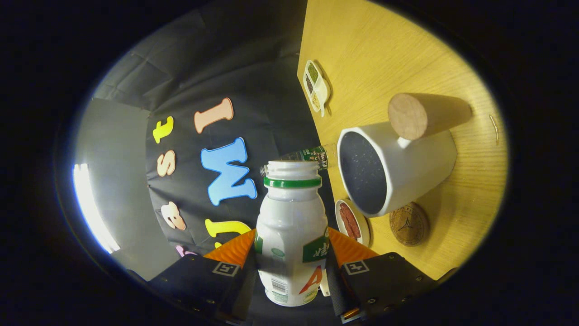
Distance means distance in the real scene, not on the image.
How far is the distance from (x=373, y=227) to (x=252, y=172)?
62.4cm

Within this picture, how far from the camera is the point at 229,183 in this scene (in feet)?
2.41

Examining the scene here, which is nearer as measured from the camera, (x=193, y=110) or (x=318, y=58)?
(x=318, y=58)

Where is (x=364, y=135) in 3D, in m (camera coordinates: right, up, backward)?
(0.038, 0.021, -0.072)

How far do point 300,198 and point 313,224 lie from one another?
0.073 feet

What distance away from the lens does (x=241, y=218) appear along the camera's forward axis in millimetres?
709

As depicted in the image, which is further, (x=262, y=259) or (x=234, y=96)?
(x=234, y=96)

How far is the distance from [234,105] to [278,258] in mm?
930

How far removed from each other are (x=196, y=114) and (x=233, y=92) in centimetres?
30.6

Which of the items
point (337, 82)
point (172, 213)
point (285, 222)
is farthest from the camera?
point (172, 213)

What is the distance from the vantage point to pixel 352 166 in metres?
0.12

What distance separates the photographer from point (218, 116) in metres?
0.78

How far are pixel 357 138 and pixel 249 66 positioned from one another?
1035mm

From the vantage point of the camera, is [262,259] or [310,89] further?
[310,89]

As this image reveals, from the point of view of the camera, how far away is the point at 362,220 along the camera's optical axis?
0.859ft

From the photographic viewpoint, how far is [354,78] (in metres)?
0.18

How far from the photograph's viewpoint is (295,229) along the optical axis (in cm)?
8.7

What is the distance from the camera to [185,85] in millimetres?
670

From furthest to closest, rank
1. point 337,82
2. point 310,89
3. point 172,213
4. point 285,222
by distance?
point 172,213, point 310,89, point 337,82, point 285,222

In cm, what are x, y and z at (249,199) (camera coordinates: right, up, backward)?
(-22.4, -17.9, -72.0)

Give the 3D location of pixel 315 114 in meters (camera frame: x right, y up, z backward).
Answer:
(0.086, 0.252, -0.565)

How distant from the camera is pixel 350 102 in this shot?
23.7 centimetres

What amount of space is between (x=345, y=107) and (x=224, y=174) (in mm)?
699
